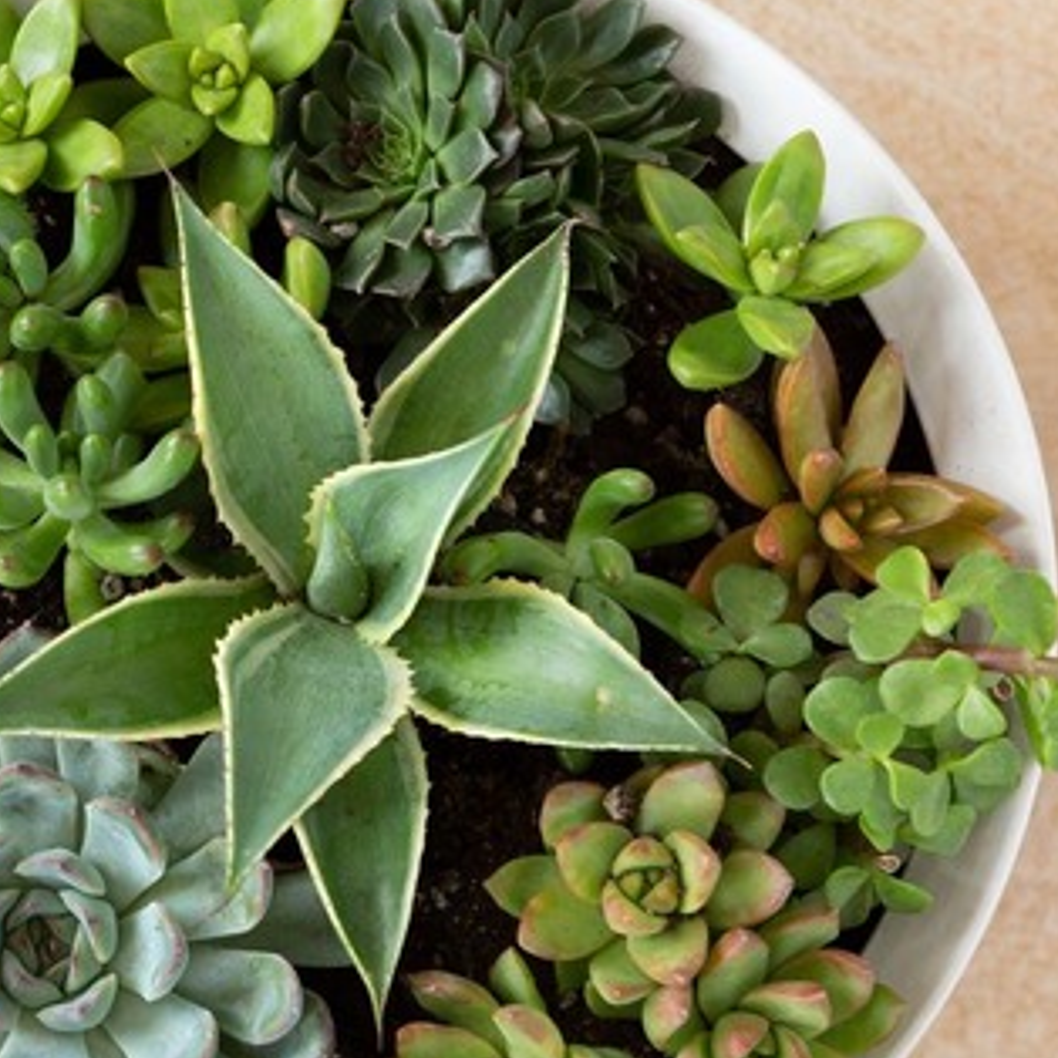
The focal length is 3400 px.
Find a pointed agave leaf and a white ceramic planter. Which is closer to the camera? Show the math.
Pointed agave leaf: at (264, 399), depth ≈ 71.3 cm
White ceramic planter: at (908, 315), depth ≈ 79.8 cm
Depths: 71.3 < 79.8
Closer to the camera: pointed agave leaf
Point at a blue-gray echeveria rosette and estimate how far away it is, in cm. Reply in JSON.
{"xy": [21, 951], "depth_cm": 75.4}
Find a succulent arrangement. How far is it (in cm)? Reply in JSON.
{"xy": [308, 611], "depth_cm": 71.6}
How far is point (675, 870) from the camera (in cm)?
73.7
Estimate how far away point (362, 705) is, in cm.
69.3
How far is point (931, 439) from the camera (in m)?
0.805
